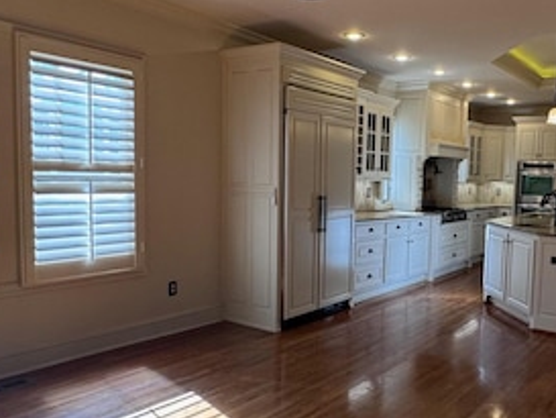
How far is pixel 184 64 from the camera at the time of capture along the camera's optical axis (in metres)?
4.62

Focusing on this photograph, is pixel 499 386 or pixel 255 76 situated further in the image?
pixel 255 76

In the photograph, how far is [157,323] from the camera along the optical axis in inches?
181

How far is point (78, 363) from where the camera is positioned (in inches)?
159

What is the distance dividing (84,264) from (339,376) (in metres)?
1.93

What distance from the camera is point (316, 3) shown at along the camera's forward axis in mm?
4017

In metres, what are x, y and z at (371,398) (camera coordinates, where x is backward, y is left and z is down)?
(-3.20, -0.59, 1.16)

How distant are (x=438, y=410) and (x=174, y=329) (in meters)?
2.46

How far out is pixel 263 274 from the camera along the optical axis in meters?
4.71

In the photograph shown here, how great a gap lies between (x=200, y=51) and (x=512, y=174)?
568cm

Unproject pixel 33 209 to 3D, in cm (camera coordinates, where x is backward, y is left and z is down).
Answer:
(-385, 148, 1)

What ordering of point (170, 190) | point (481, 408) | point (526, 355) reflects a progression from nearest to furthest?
point (481, 408) < point (526, 355) < point (170, 190)

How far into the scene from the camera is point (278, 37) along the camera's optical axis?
201 inches

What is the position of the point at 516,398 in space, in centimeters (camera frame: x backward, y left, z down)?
(-306, -148, 118)

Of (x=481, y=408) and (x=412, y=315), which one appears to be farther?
(x=412, y=315)

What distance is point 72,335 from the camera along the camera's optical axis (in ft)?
13.5

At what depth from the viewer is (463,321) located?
15.8 ft

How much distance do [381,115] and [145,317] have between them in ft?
12.1

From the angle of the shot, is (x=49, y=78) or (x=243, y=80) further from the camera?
(x=243, y=80)

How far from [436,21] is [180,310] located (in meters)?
3.16

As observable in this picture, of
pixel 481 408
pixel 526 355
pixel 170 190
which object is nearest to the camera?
pixel 481 408

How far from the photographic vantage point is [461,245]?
7.35 metres

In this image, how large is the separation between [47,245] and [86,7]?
1615 mm
